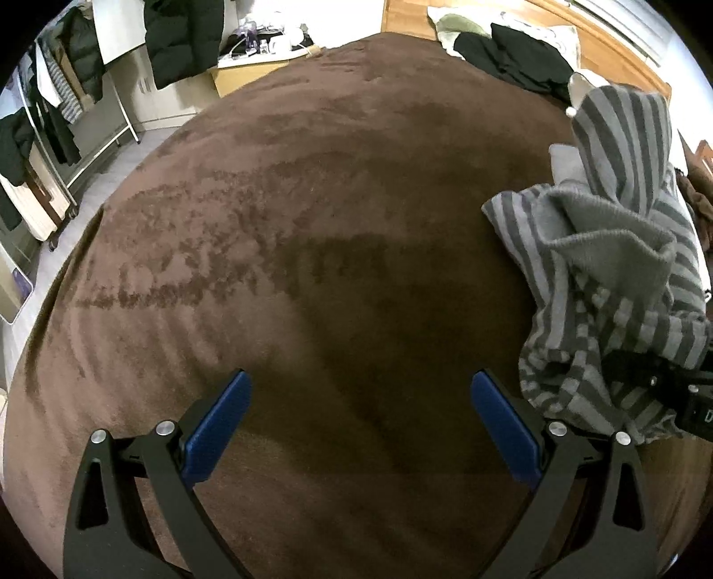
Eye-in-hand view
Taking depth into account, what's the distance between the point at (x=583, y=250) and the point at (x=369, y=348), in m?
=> Approx. 0.137 metres.
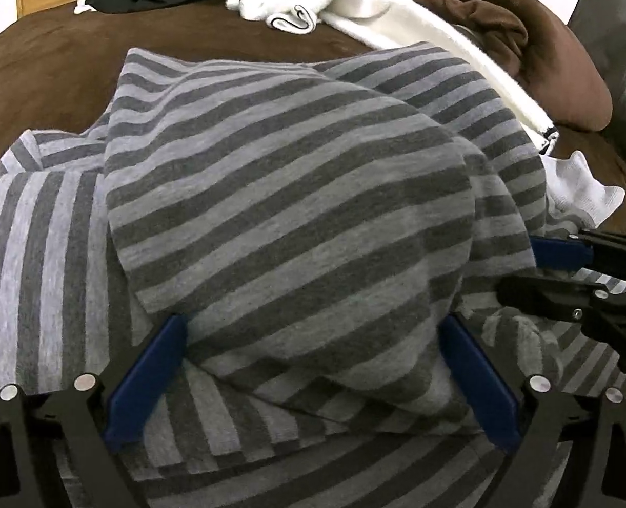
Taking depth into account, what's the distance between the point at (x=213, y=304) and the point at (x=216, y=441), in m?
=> Approx. 0.042 metres.
